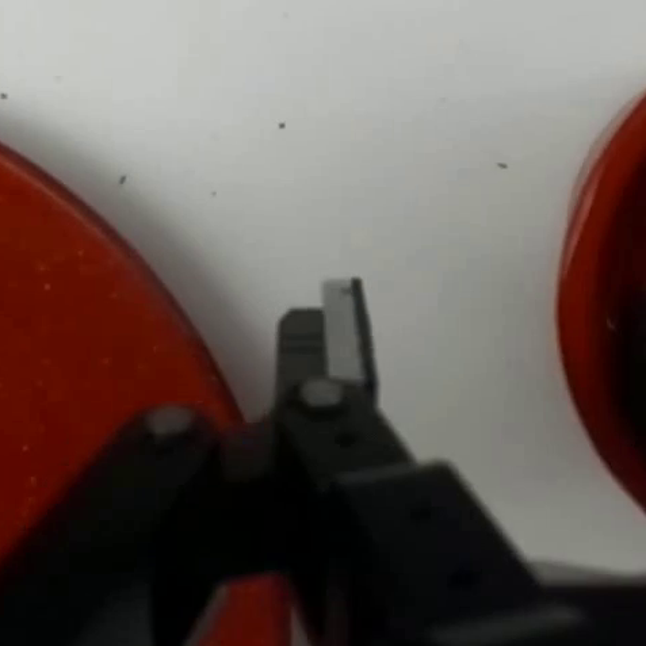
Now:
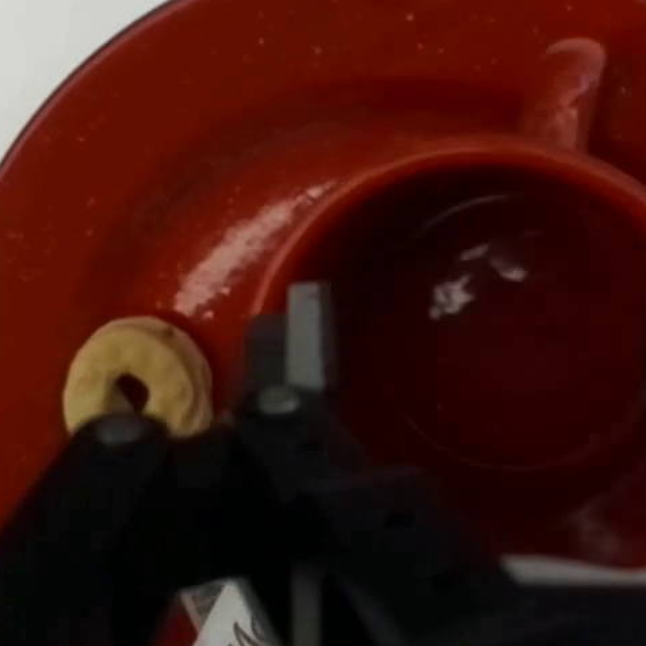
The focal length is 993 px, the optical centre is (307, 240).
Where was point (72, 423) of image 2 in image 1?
out of view
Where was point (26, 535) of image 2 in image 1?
on the gripper
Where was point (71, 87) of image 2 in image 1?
out of view
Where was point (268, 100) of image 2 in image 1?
out of view
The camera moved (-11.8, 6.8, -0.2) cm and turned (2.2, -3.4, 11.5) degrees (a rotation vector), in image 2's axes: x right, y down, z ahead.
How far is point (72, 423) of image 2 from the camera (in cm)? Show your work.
Same point in image 1: out of view, so can't triangulate
Depth ~ 27.7 cm
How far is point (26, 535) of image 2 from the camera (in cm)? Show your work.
Same point in image 1: it moves with the camera, so can't triangulate
Depth ~ 9.8 cm
